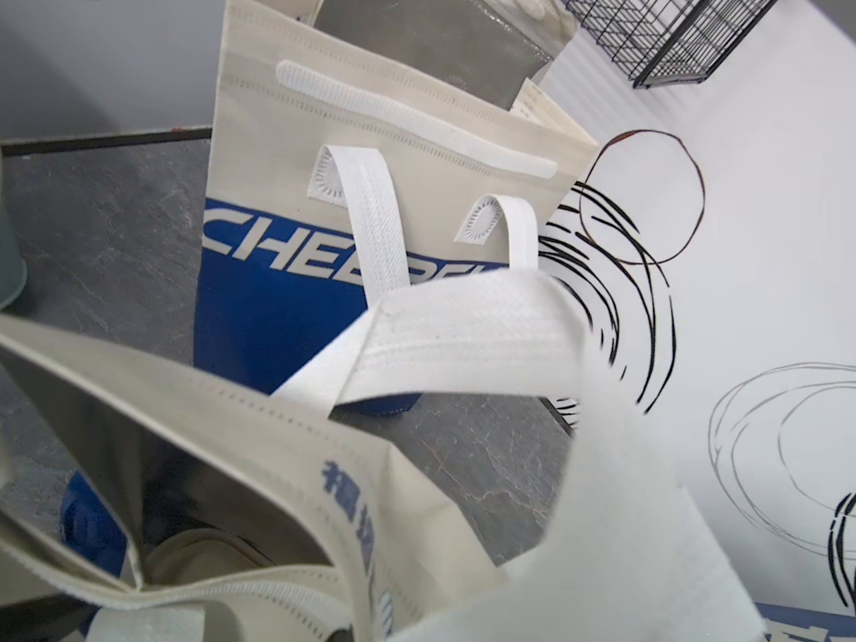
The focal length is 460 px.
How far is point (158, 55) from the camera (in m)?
0.475
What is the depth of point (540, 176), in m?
0.256
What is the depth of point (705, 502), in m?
0.526
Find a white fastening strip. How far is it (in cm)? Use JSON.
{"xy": [338, 94], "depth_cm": 19.4}
